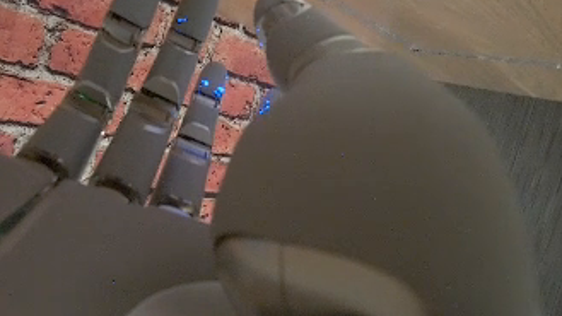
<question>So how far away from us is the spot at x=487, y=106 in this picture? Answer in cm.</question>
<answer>Estimated at 181.6 cm.</answer>
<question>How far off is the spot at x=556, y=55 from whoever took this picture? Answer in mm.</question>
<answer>Estimated at 372 mm.</answer>
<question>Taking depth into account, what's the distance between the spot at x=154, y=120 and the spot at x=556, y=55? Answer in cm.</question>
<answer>They're about 38.2 cm apart.</answer>
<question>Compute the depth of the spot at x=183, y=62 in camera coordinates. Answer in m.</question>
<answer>Its depth is about 0.118 m.</answer>
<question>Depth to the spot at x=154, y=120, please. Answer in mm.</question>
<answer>Maybe 107 mm.</answer>
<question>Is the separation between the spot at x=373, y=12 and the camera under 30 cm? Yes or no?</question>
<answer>no</answer>
